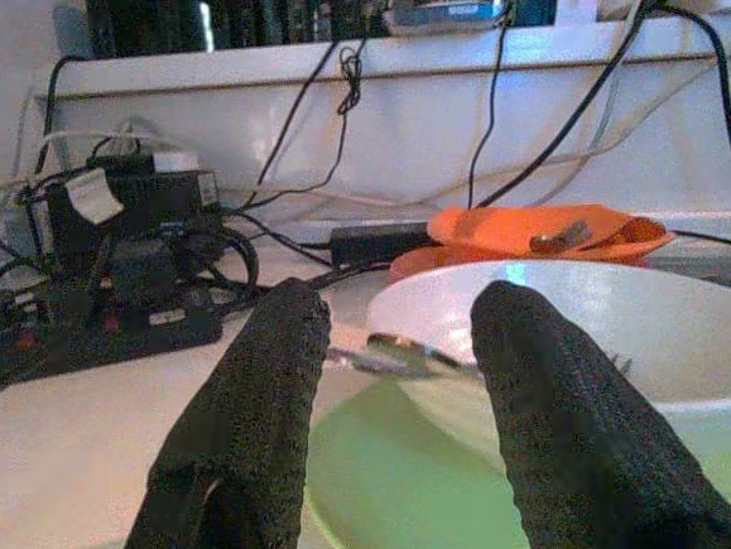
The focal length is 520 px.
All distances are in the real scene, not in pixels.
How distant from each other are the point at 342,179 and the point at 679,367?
44.0cm

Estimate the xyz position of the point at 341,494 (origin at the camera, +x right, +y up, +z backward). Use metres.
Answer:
(-0.009, -0.082, -0.189)

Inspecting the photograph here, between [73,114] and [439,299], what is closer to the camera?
[439,299]

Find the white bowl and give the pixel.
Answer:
[605, 333]

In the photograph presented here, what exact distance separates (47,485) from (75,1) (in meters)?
0.69

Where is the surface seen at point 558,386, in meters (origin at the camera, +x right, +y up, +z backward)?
(0.026, -0.015, -0.069)

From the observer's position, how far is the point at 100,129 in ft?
2.09

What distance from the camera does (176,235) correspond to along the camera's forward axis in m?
0.46

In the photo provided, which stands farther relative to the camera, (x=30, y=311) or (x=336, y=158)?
(x=336, y=158)

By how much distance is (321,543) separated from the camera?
180mm

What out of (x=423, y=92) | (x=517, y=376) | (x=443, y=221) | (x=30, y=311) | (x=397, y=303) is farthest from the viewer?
(x=423, y=92)

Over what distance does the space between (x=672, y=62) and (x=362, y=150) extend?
1.097 ft

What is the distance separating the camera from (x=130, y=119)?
62.9 centimetres

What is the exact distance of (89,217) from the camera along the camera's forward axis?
1.596ft

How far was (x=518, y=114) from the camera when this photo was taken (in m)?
0.56

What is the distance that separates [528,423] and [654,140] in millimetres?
587

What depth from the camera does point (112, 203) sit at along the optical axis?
506 millimetres

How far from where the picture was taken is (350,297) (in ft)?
1.54
